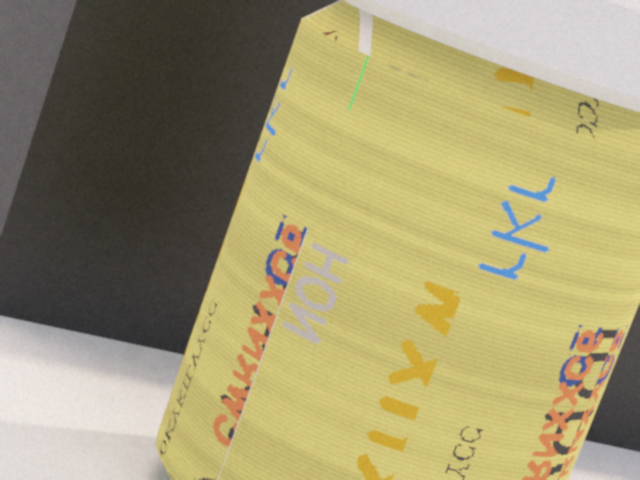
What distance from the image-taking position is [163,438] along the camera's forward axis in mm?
259

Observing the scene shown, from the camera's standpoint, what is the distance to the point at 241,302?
0.246 metres

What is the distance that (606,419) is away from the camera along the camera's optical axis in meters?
0.383

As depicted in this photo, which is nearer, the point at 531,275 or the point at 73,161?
the point at 531,275

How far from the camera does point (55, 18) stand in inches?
12.44

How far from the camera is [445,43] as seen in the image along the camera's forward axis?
0.231 metres

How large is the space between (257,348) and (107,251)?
0.090m

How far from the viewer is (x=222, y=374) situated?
0.246 meters

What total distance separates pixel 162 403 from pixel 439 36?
0.103 metres

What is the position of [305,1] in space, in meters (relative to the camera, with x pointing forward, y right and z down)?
(0.323, -0.003, -0.046)

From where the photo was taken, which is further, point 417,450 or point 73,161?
point 73,161

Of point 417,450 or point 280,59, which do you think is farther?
point 280,59

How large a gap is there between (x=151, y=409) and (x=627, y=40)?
11.5 cm

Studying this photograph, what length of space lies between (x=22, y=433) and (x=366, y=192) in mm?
73

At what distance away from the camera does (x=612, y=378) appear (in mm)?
380

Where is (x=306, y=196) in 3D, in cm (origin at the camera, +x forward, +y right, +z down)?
(23.8, -0.2, -0.6)

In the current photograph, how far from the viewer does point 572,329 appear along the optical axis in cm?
23.8

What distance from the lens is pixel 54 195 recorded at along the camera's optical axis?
317 millimetres

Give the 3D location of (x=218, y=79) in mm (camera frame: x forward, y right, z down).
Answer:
(322, -19, -31)

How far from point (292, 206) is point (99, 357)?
3.53 inches

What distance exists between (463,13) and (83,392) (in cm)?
10.7
